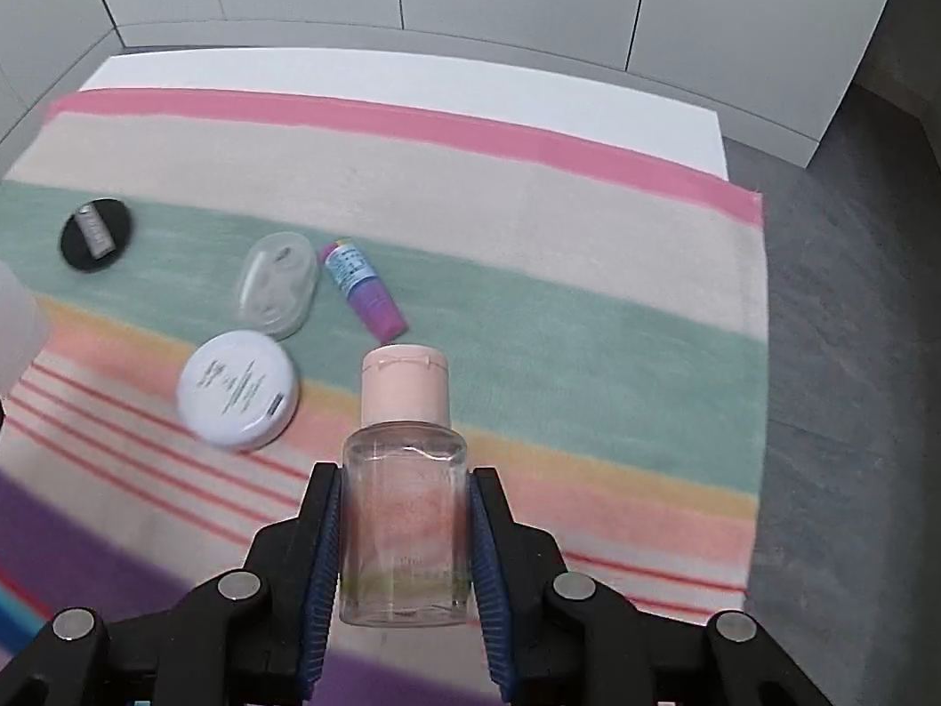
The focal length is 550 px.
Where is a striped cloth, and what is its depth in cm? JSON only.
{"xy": [590, 284], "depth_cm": 26.7}
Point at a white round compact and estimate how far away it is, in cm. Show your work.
Pixel: (239, 389)
Edges: (203, 440), (274, 341)
Size in the image = sqrt((274 - 203)**2 + (440 - 341)**2) = 122 px
True size ~ 5.6 cm
Depth = focal length * true size / size in the image = 550 * 5.6 / 122 = 25.2 cm
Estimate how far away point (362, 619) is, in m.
0.108
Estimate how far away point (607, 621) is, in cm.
6.6
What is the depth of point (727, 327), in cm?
24.9
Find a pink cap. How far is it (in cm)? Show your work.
Pixel: (402, 377)
Edges: (361, 385), (447, 386)
Size in the image = sqrt((447 - 361)**2 + (386 - 385)**2) = 86 px
True size ~ 1.9 cm
Depth = focal length * true size / size in the image = 550 * 1.9 / 86 = 12.2 cm
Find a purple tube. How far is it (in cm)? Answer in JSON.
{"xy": [352, 272], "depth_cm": 26.0}
